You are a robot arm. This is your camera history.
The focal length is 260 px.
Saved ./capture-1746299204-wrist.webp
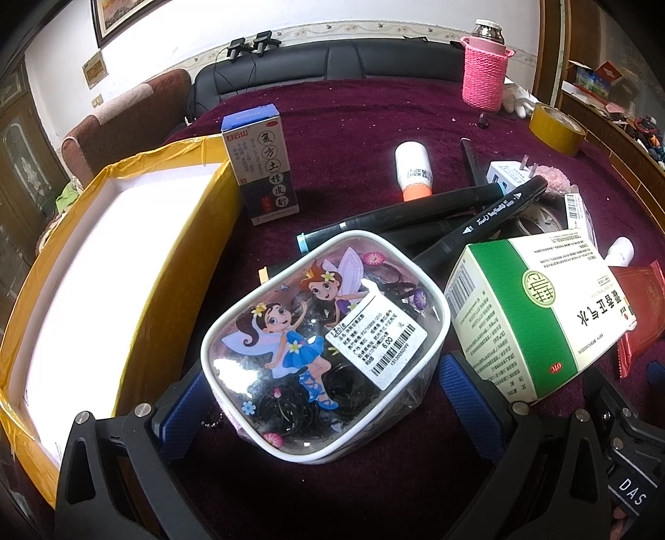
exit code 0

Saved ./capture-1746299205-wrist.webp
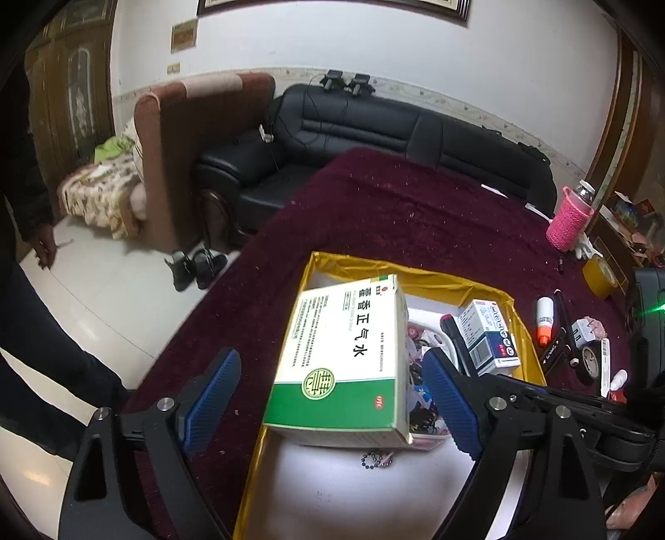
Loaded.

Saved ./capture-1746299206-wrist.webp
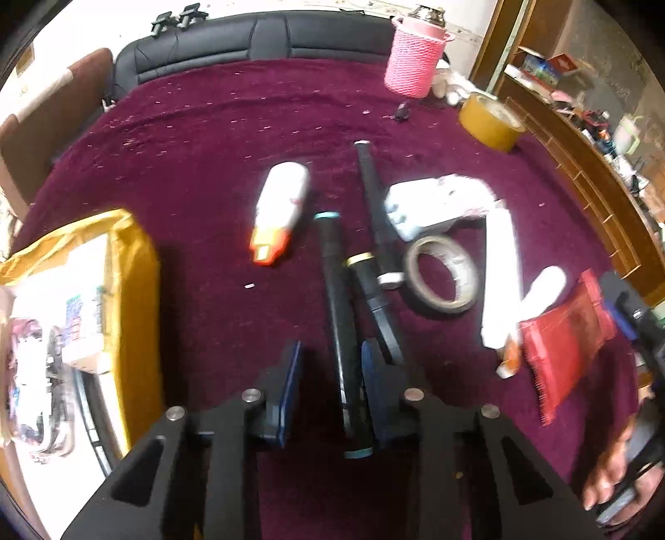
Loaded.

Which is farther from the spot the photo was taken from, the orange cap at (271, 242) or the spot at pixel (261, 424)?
the orange cap at (271, 242)
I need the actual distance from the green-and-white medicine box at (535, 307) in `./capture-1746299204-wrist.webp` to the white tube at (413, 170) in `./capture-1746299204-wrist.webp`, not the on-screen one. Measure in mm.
about 130 mm
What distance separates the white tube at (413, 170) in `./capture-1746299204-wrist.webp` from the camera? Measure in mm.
about 168 mm
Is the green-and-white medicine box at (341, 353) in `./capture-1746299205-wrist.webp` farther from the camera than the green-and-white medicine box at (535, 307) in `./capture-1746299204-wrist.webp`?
yes
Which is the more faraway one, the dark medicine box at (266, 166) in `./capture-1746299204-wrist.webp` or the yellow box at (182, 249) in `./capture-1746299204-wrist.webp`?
the dark medicine box
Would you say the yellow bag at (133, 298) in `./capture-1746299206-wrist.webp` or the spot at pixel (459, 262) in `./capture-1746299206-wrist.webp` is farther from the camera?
the spot at pixel (459, 262) in `./capture-1746299206-wrist.webp`
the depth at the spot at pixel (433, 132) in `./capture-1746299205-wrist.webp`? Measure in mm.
about 1146 mm
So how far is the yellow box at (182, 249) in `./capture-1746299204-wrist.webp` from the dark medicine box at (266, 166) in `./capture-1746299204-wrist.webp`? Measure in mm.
about 71 mm
